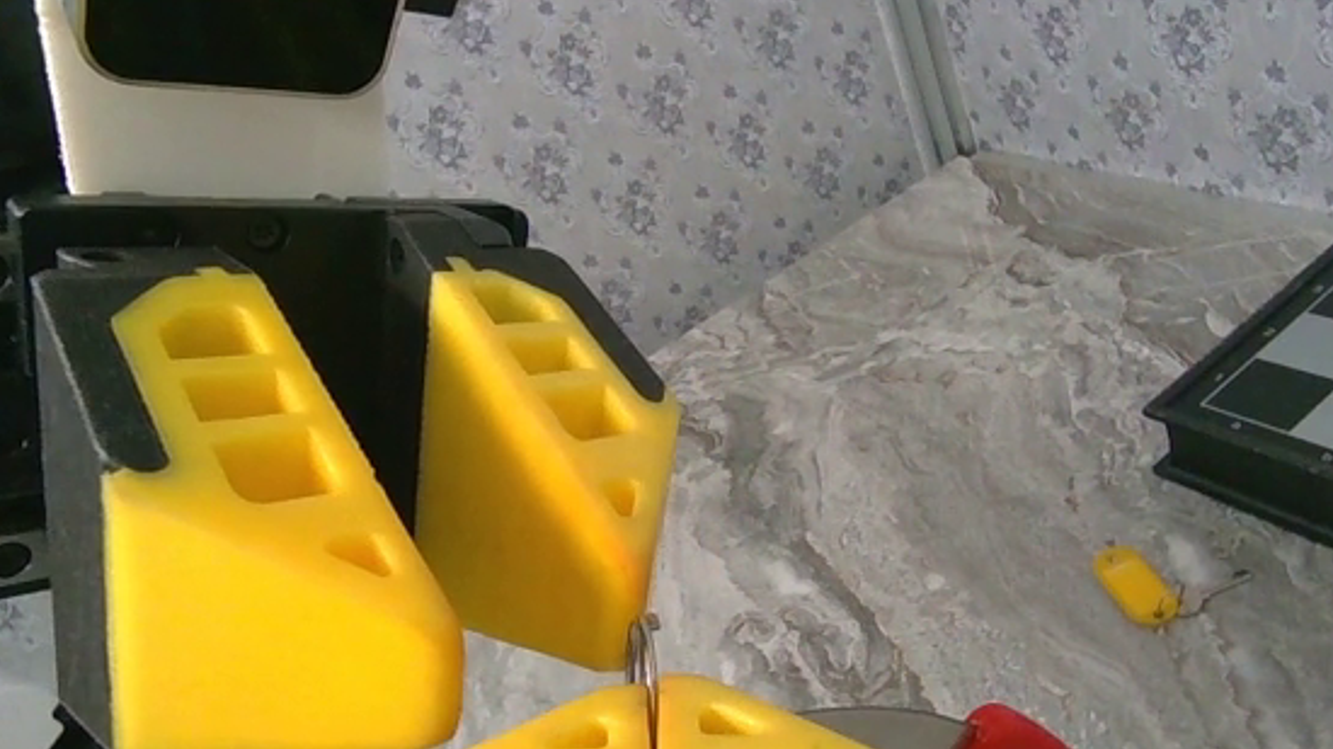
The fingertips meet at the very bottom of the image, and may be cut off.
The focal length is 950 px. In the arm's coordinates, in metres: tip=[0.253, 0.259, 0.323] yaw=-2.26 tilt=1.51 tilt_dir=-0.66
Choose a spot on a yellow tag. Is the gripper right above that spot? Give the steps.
Yellow tag: pixel (1130, 578)
Going straight down, the gripper lands: below the image
Error right in the image ≈ 0.124 m
Error up in the image ≈ 0.266 m
Image right, in the arm's axes = (cos(yaw), sin(yaw)) = (cos(-2.26), sin(-2.26)) = (-0.636, -0.772)
Image up, in the arm's axes = (-sin(yaw), cos(yaw)) = (0.772, -0.636)
Move = error right * image right + error up * image up = 0.124 * (-0.636, -0.772) + 0.266 * (0.772, -0.636) = (0.126, -0.265) m
Target = tip + move = (0.253, 0.259) + (0.126, -0.265) = (0.379, -0.006) m
Length of the move = sqrt(0.126^2 + (-0.265)^2) = 0.293 m
Lined up (within 0.02 m)? 0.293 >= 0.02, so no
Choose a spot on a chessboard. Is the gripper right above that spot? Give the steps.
Chessboard: pixel (1293, 425)
Going straight down, the gripper lands: below the image
Error right in the image ≈ 0.211 m
Error up in the image ≈ 0.287 m
Image right, in the arm's axes = (cos(yaw), sin(yaw)) = (cos(-2.26), sin(-2.26)) = (-0.636, -0.772)
Image up, in the arm's axes = (-sin(yaw), cos(yaw)) = (0.772, -0.636)
Move = error right * image right + error up * image up = 0.211 * (-0.636, -0.772) + 0.287 * (0.772, -0.636) = (0.087, -0.345) m
Target = tip + move = (0.253, 0.259) + (0.087, -0.345) = (0.340, -0.086) m
Length of the move = sqrt(0.087^2 + (-0.345)^2) = 0.356 m
Lined up (within 0.02 m)? 0.356 >= 0.02, so no
